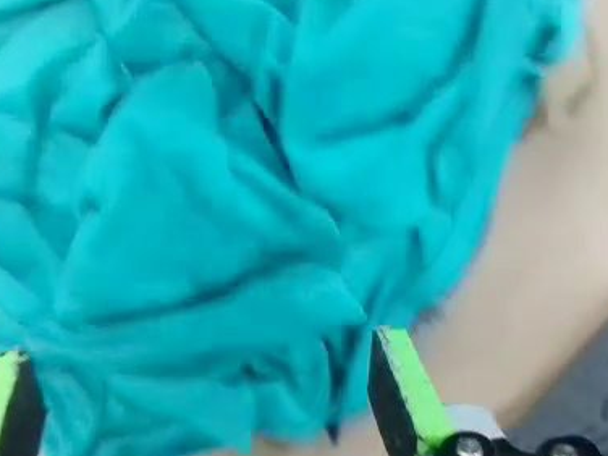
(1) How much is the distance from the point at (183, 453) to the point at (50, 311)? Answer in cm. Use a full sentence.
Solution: The point at (183, 453) and the point at (50, 311) are 7.1 centimeters apart.
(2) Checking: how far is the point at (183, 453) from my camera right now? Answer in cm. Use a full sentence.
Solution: From the viewpoint of this photo, the point at (183, 453) is 18.8 centimeters away.
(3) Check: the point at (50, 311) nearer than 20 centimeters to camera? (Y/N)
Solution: Y
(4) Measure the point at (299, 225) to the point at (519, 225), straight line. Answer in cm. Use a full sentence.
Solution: The vector from the point at (299, 225) to the point at (519, 225) has a length of 15.2 centimeters.
